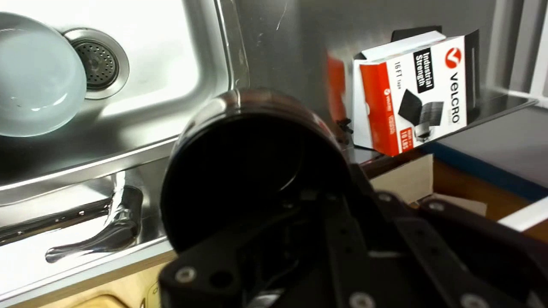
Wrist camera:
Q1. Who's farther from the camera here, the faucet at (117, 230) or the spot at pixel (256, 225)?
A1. The faucet at (117, 230).

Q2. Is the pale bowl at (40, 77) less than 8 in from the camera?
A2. No.

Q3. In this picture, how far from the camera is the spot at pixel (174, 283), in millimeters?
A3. 81 mm.

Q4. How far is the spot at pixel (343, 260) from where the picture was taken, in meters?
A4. 0.083 m.

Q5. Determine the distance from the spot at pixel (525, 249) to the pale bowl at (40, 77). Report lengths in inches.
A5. 25.1 in.

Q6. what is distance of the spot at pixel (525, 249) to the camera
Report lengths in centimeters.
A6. 9.5 cm.

